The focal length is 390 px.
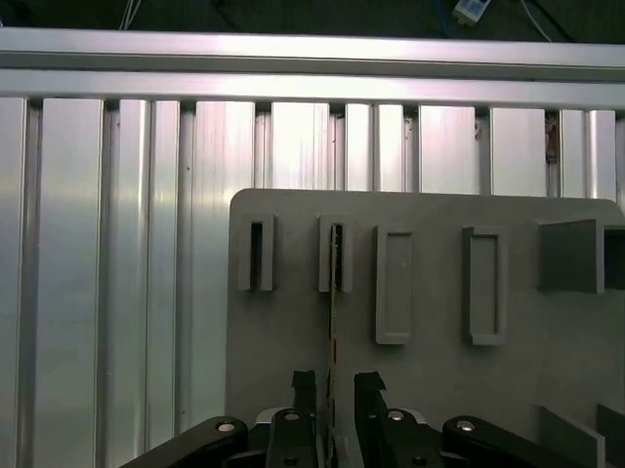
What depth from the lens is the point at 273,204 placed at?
0.644 feet

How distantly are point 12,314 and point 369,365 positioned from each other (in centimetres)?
18.5

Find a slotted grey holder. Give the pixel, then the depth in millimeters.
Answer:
(322, 255), 182 millimeters

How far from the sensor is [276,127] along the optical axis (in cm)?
20.6

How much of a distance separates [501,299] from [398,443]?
0.397 feet

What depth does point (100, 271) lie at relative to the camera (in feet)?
0.656

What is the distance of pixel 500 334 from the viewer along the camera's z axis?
0.186 m

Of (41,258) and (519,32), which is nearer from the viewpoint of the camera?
(41,258)

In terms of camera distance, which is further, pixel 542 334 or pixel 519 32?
pixel 519 32

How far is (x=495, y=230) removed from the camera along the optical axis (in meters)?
0.188

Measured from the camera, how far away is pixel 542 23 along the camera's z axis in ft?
3.545

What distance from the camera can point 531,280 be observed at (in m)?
0.200

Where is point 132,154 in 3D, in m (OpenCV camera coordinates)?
(-0.095, -0.045, 0.203)

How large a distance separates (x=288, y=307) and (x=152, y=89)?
136 millimetres

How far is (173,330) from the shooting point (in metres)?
0.201

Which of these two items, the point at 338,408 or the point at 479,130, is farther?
the point at 479,130

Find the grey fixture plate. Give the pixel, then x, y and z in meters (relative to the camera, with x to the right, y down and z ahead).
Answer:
(284, 332), at (-0.014, 0.047, 0.194)

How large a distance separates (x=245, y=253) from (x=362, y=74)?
120 millimetres

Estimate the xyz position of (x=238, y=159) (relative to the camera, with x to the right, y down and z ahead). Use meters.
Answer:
(-0.039, -0.042, 0.205)
